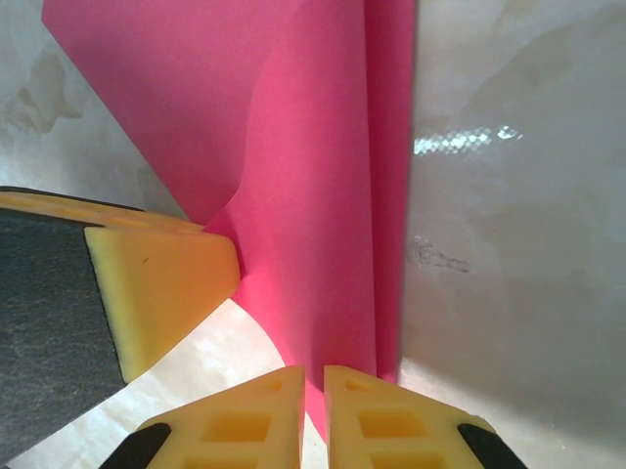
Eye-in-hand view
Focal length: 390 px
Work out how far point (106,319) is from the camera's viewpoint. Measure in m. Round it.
0.08 metres
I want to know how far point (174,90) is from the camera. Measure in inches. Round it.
5 inches
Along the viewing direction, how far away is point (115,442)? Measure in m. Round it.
0.21 metres
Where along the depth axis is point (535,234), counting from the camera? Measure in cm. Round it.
8 centimetres
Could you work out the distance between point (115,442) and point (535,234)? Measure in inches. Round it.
9 inches
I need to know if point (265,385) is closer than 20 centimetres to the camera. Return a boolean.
true
